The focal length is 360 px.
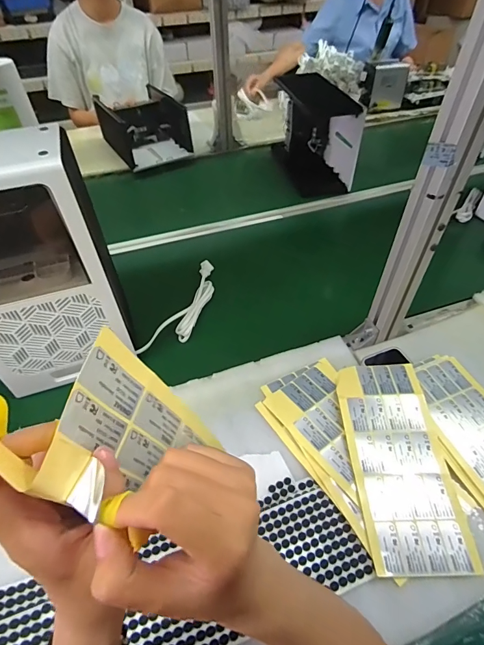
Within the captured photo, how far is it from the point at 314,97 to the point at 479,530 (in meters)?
1.051

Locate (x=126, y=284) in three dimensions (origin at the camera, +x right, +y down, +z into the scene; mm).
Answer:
(-233, -76, 731)

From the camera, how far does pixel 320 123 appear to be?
105.4 cm

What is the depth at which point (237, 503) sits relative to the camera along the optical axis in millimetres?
185

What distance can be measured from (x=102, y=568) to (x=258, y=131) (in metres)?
1.423

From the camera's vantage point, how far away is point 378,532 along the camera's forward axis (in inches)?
16.78

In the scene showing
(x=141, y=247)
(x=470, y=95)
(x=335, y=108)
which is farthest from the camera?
(x=335, y=108)

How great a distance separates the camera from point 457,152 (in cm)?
40.5

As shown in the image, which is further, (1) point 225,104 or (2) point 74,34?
(2) point 74,34

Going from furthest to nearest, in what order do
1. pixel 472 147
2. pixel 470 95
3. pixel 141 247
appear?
pixel 141 247 → pixel 472 147 → pixel 470 95

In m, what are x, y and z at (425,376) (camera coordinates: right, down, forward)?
(0.287, 0.085, 0.566)

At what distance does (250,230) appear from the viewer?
0.855 meters

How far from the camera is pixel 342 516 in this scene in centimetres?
44.4

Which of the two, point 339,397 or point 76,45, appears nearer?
point 339,397

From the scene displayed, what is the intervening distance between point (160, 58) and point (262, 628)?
6.022 feet

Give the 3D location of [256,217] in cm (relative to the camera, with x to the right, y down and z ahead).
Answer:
(3.5, -25.9, 91.4)

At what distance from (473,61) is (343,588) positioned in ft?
1.831

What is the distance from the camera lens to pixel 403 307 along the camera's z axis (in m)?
0.584

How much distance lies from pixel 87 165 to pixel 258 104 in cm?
72.3

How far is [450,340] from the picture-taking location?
0.633 m

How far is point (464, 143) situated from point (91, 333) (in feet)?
1.742

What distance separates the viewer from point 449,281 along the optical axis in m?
1.016

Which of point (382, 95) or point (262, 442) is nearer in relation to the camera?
point (262, 442)
